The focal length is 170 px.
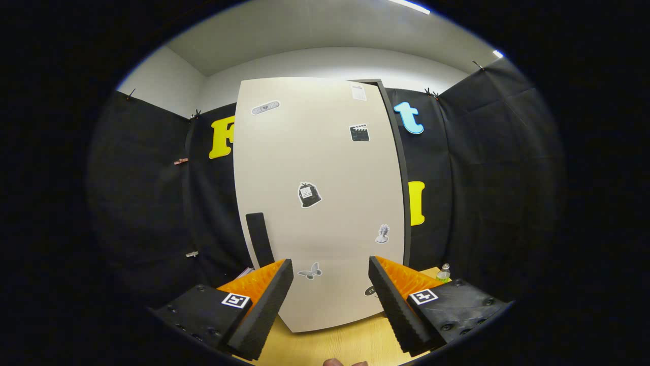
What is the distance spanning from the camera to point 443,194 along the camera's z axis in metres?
0.893

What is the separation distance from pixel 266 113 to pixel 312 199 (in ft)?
0.745

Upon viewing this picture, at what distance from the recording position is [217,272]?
807 millimetres

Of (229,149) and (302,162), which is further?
(229,149)

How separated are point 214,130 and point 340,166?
0.927 meters

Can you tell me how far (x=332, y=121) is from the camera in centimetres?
33.1

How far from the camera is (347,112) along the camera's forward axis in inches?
13.38

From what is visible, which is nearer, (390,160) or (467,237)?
(390,160)

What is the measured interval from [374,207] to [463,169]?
2.883 feet

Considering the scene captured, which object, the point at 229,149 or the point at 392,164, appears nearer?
the point at 392,164

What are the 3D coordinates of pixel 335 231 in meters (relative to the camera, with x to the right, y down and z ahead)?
(0.012, 0.097, 0.331)

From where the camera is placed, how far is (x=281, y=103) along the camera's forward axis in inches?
11.91

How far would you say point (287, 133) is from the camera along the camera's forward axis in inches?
12.12

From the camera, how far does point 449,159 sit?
34.80 inches

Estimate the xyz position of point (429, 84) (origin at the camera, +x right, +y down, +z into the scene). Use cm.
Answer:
(77.4, -93.6, 86.2)

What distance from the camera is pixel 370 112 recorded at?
354 millimetres

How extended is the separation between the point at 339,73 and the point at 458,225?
1.415 metres

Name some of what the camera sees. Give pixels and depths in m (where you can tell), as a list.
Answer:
- green cap (444,273): 0.472 m
- person (335,362)
- black vertical handle (260,239)
- tall beige shoe cabinet (320,168): 0.325 m
- light wooden table (335,340)
